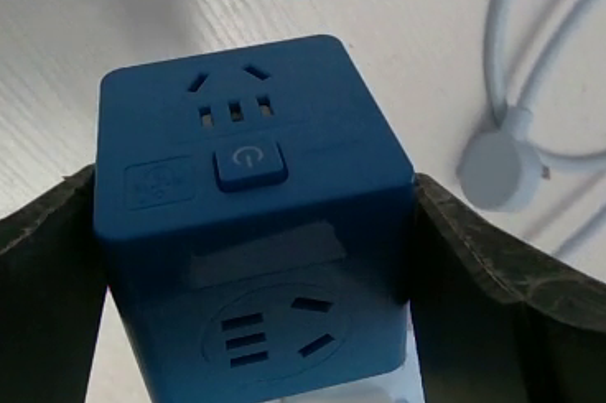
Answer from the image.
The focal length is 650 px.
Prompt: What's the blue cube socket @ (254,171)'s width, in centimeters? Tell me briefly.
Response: The span of the blue cube socket @ (254,171) from edge to edge is 5.5 centimeters.

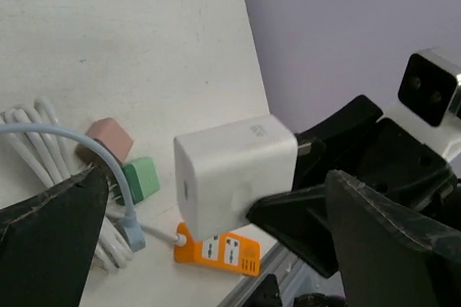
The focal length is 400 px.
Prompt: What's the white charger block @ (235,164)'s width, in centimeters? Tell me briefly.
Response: The span of the white charger block @ (235,164) from edge to edge is 6.1 centimeters.

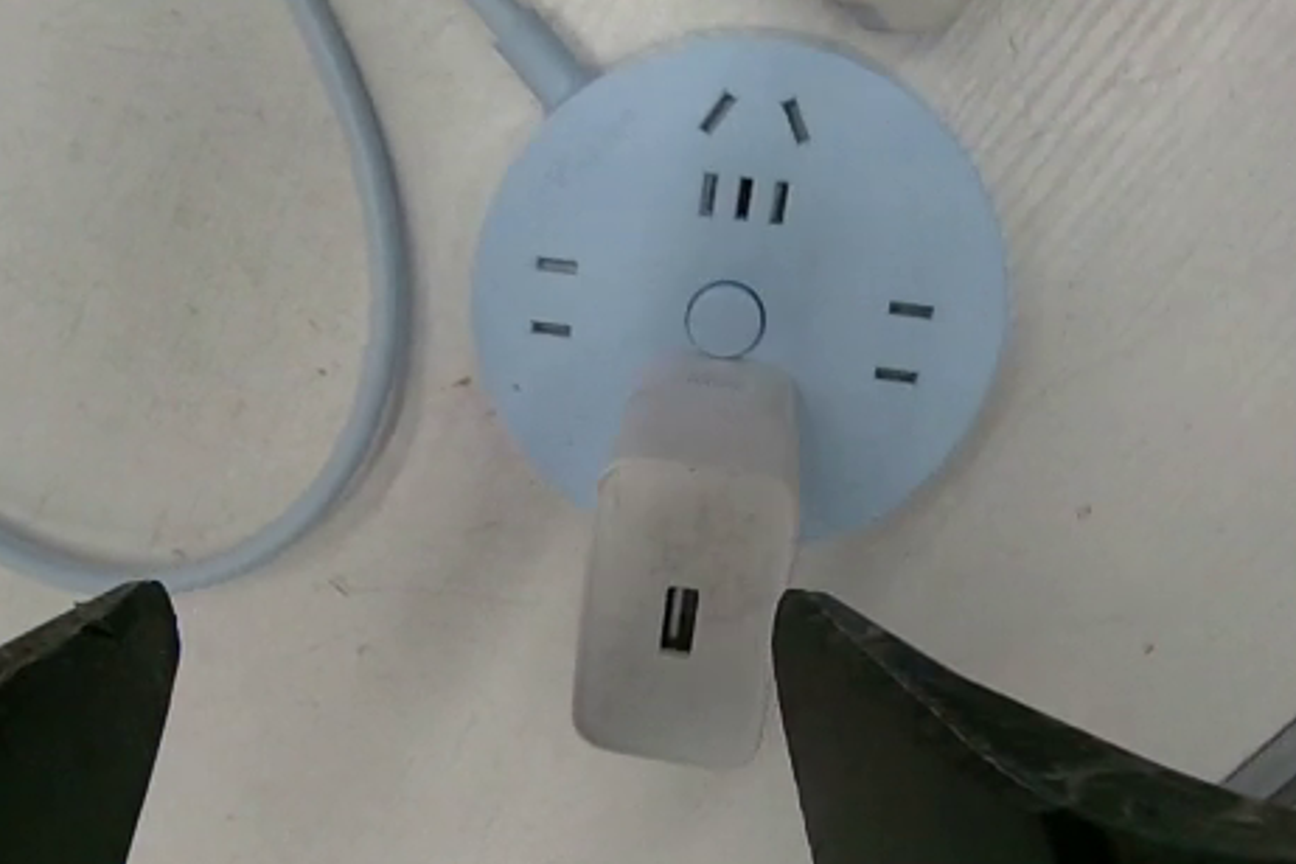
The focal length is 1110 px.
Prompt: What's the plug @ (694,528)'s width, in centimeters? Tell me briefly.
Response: The span of the plug @ (694,528) from edge to edge is 3.0 centimeters.

